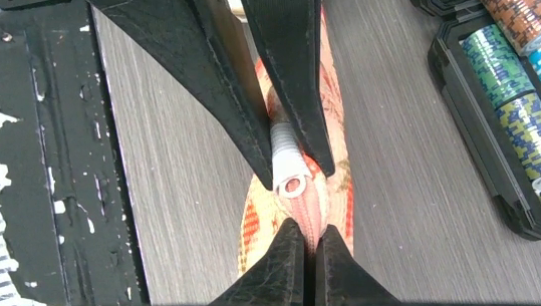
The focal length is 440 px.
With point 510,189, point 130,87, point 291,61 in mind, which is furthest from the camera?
point 130,87

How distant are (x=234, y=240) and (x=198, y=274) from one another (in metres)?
0.043

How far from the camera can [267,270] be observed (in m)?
0.099

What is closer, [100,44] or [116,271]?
[116,271]

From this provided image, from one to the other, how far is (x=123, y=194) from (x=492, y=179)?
0.334m

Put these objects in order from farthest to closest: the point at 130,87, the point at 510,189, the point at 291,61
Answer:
the point at 130,87 > the point at 510,189 > the point at 291,61

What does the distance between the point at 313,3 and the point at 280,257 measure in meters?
0.061

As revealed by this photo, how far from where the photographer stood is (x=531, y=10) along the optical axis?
333 mm

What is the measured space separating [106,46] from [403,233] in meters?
0.341

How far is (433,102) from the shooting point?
0.419m

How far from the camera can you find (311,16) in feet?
0.336

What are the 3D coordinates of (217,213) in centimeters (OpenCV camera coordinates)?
(-4.7, 5.5, 40.2)

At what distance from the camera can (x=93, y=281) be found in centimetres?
39.0

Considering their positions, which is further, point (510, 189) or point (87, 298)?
point (87, 298)

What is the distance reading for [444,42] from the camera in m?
0.380

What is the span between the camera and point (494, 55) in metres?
0.358

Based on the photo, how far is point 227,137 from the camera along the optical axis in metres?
0.421

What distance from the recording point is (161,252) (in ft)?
1.295

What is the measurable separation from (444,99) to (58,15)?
1.288 feet

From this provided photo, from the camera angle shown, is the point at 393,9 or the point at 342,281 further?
the point at 393,9

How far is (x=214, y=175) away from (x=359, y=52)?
0.621 feet

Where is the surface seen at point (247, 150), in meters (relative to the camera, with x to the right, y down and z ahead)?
(-0.007, 0.000, 0.134)

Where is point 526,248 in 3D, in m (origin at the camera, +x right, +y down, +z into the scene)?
(0.238, 0.088, 0.374)
